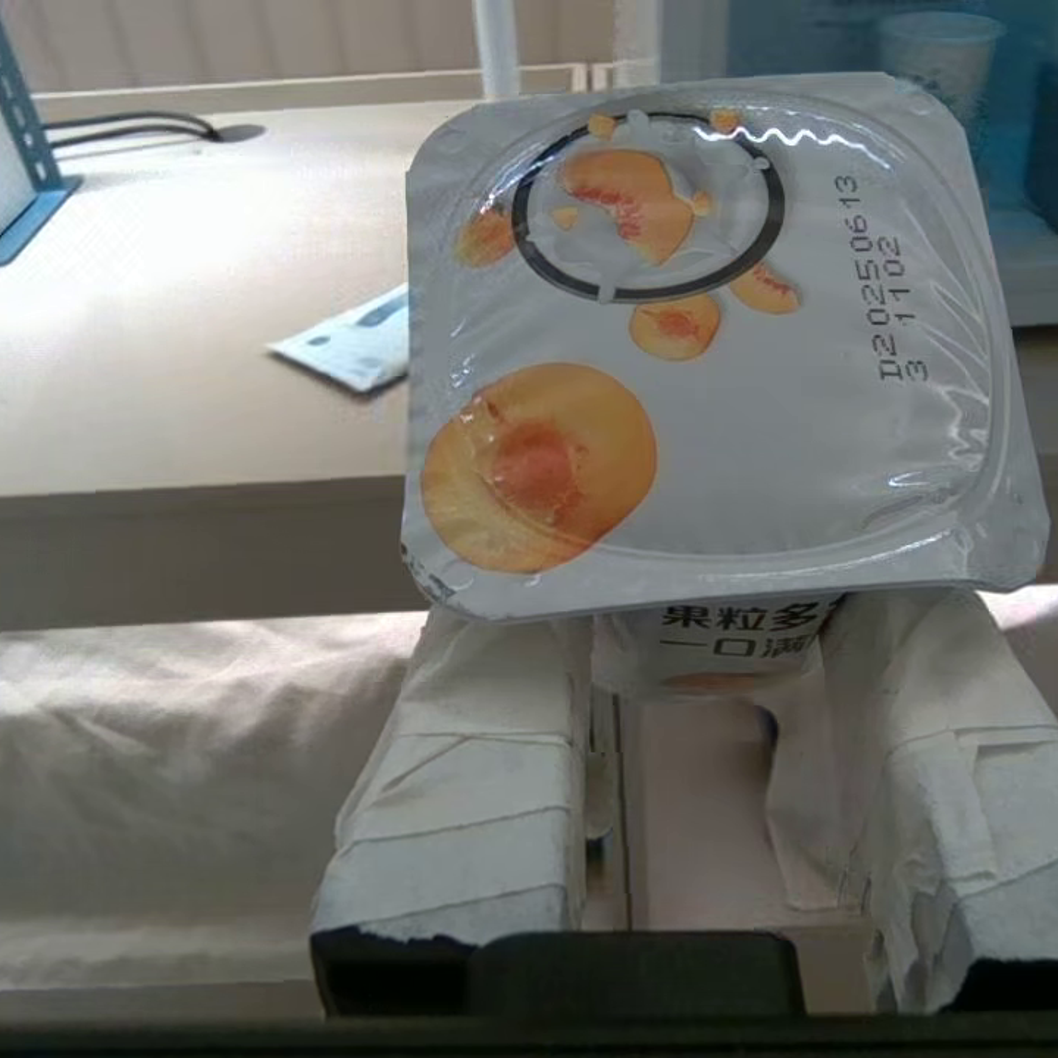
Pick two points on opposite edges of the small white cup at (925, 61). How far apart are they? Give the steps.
Physical size ≈ 6.5 cm
Opposite edges: (879, 49), (986, 78)
Size in pixels = √((986 − 879)² + (78 − 49)²) = 111 px
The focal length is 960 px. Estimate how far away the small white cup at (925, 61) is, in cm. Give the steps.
Distance = focal length × physical size ÷ size in pixels = 960 × 6.5 ÷ 111 = 56.2 cm
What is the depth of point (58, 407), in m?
0.55
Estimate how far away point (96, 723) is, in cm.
78.7
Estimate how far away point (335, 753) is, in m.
0.78
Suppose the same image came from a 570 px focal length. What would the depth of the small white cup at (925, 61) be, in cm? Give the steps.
Distance = focal length × physical size ÷ size in pixels = 570 × 6.5 ÷ 111 = 33.4 cm
